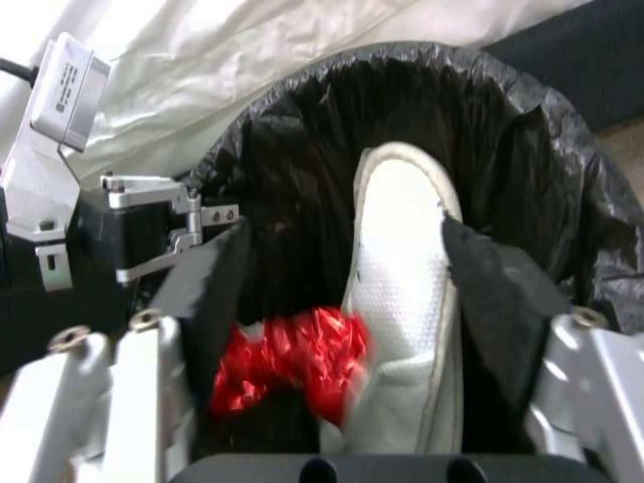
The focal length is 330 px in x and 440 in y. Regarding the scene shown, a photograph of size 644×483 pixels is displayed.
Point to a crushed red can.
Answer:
(289, 369)

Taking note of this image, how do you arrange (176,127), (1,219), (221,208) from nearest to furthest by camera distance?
(1,219) < (221,208) < (176,127)

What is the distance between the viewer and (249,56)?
10.44 inches

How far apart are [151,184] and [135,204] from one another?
0.01 m

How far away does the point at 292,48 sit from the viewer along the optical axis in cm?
27.1

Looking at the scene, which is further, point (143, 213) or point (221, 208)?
point (221, 208)

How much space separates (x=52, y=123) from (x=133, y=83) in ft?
0.35

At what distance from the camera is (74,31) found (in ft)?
0.75

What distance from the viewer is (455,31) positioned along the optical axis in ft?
0.99

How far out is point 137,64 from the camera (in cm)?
24.6

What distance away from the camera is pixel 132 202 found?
15.9 centimetres

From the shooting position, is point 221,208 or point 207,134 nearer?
point 221,208

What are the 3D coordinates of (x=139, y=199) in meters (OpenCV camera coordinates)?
(-0.091, -0.016, 0.162)

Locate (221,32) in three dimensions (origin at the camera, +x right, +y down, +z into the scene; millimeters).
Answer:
(-78, -120, 249)

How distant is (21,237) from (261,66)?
0.19 meters

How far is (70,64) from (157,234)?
76mm

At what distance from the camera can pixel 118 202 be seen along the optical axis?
0.505 feet

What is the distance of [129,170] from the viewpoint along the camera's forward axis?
0.30 m
